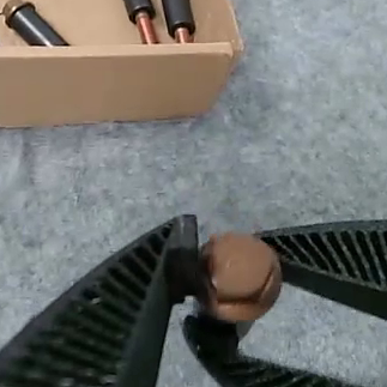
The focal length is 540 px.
Query: Could you tell me the width of the bolt at pixel (239, 278)?
Result: approximately 1.8 centimeters
Query: Give me the depth of the bolt at pixel (239, 278).
Result: approximately 12.4 centimeters
